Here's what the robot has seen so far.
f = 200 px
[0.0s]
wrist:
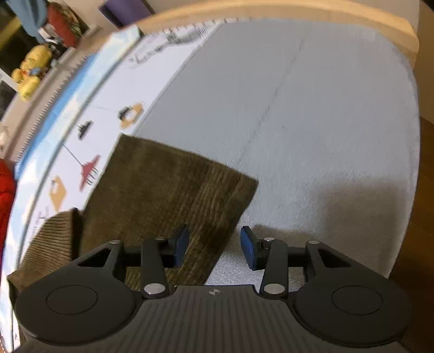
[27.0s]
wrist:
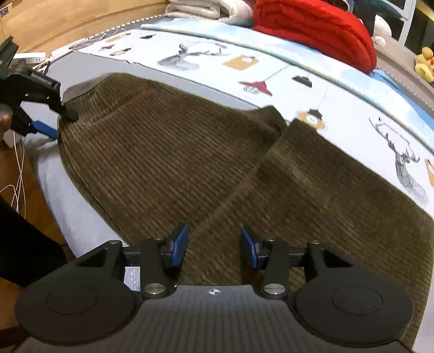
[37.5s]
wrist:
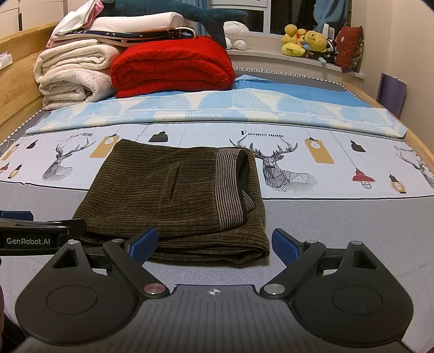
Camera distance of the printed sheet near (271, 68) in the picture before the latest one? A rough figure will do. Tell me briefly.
About 0.47 m from the camera.
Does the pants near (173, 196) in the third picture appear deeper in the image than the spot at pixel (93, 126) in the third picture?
No.
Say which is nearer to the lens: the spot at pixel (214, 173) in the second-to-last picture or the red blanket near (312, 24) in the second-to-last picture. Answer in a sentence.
The spot at pixel (214, 173) in the second-to-last picture is nearer the lens.
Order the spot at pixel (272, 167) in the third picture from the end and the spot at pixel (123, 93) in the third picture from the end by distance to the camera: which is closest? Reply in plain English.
The spot at pixel (272, 167) in the third picture from the end, I think.
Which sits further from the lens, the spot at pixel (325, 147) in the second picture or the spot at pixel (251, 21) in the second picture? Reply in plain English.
The spot at pixel (251, 21) in the second picture, I'd say.
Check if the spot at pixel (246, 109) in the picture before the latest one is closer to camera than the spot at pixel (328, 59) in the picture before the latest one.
Yes.
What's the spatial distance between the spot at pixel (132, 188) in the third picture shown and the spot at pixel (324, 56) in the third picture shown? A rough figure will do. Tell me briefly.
approx 1.56 m
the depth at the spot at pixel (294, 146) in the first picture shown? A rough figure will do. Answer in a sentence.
It's roughly 0.19 m from the lens.
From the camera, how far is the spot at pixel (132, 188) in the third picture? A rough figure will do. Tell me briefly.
Close to 0.34 m.
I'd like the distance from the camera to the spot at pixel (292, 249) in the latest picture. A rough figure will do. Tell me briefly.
0.09 m.
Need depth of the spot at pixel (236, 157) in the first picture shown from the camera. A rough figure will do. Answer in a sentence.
It's roughly 0.21 m from the lens.
